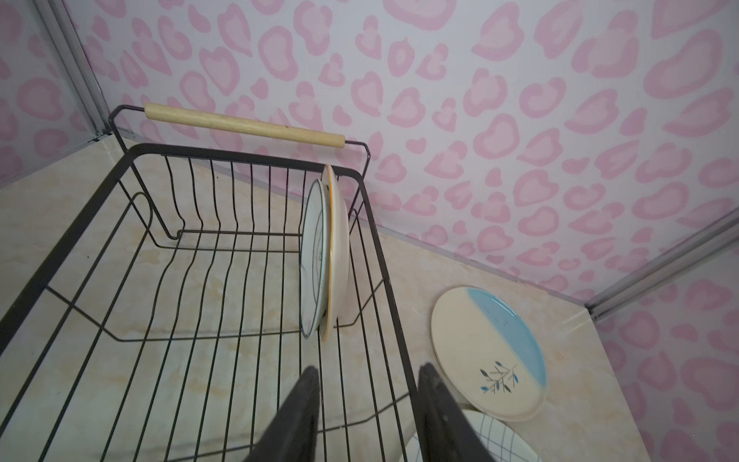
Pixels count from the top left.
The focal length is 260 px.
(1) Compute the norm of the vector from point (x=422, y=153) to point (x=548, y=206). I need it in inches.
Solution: 10.2 inches
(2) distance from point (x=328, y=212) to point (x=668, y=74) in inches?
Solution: 18.9 inches
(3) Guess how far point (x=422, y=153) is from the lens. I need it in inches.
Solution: 19.0 inches
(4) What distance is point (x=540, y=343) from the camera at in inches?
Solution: 19.2 inches
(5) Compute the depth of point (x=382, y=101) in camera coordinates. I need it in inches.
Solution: 17.4 inches
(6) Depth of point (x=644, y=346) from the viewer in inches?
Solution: 20.0 inches
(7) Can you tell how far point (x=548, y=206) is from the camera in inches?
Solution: 19.3 inches
